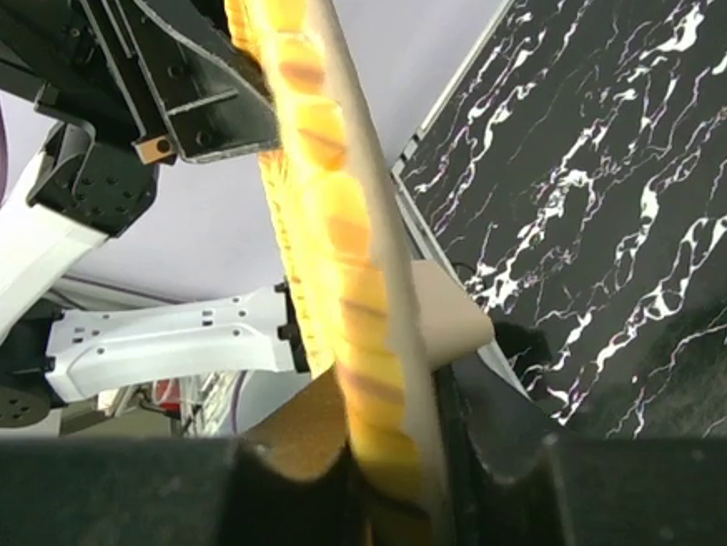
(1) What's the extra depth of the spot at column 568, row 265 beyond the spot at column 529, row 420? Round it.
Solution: 17 inches.
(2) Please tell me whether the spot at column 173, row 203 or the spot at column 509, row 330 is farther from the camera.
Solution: The spot at column 173, row 203.
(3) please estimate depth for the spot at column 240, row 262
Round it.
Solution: 36 inches.
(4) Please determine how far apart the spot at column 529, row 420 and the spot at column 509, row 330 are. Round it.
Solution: 19 inches.
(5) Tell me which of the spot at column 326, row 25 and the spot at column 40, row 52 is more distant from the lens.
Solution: The spot at column 40, row 52.
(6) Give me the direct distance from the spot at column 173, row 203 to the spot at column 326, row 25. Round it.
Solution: 31 inches.
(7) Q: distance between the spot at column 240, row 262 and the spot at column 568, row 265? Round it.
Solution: 21 inches.
